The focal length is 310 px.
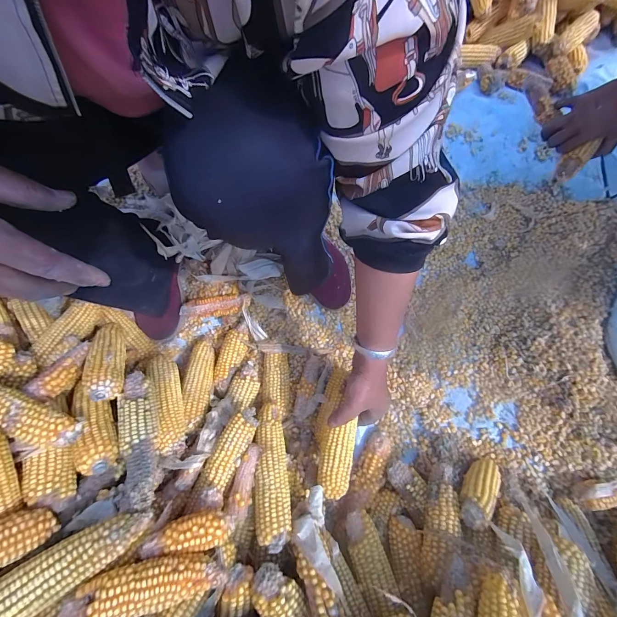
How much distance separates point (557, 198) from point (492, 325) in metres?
0.353

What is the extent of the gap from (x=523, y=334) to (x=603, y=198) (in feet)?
1.318

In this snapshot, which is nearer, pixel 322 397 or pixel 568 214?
pixel 322 397

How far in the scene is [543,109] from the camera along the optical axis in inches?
21.81

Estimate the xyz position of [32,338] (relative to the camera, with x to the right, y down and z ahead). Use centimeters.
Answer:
(-48.2, 5.2, 53.5)

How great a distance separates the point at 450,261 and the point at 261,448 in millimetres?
529

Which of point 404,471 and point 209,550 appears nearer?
point 209,550

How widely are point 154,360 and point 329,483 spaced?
34.5 centimetres

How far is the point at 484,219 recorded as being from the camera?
0.675 metres

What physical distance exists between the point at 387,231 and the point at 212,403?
414mm

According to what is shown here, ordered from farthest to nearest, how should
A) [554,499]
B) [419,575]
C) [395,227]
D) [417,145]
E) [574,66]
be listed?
1. [574,66]
2. [554,499]
3. [419,575]
4. [395,227]
5. [417,145]

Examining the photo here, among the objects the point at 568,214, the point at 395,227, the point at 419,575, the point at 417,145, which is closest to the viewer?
the point at 417,145

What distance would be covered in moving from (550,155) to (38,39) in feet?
2.925

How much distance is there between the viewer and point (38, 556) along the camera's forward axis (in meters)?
0.306

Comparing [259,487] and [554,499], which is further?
[554,499]

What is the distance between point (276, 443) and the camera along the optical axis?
46.8cm

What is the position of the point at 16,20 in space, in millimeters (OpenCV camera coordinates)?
(-168, -166, 176)

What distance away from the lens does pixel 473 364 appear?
59.0 cm

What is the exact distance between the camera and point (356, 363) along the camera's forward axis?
42.7 cm

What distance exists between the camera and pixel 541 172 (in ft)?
2.288

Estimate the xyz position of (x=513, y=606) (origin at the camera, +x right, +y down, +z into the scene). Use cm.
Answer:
(20.1, 29.3, 30.1)

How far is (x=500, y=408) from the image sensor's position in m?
0.564

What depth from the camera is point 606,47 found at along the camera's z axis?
772 millimetres
